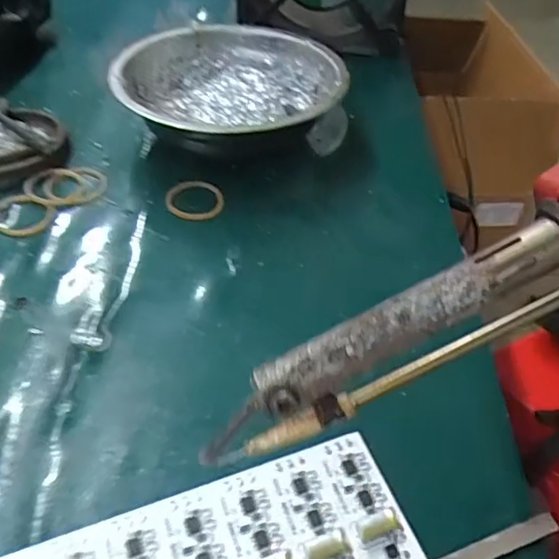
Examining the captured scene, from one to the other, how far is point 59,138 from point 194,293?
14.4 centimetres

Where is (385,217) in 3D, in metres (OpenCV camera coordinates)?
(0.053, -0.031, 0.294)

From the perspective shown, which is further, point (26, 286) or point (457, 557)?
point (26, 286)

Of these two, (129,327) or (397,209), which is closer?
(129,327)

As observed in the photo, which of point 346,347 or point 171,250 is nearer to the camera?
point 346,347

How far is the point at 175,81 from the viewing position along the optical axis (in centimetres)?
37.4

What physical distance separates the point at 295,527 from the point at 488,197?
2.888 ft

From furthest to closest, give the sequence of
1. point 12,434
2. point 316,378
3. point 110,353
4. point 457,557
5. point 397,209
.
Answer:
1. point 397,209
2. point 110,353
3. point 12,434
4. point 457,557
5. point 316,378

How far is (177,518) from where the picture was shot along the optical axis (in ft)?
0.603

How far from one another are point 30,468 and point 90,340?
0.055 meters

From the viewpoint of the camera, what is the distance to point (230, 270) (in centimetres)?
26.8

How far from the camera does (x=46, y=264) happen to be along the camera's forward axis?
0.269 meters

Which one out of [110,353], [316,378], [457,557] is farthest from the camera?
[110,353]

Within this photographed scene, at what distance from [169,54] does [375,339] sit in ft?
0.941

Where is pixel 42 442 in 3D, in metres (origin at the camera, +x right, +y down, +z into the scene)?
(-0.082, 0.056, 0.205)

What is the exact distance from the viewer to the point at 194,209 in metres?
0.300

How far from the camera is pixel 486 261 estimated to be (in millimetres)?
146

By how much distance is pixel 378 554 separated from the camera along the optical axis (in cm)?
18.0

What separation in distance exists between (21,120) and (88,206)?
0.301 feet

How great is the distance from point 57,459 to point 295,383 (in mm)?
103

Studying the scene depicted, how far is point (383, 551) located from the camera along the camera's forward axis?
0.181m

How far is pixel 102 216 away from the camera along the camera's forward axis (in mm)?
294

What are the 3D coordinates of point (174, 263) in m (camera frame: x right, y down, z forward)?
(-0.048, -0.007, 0.272)
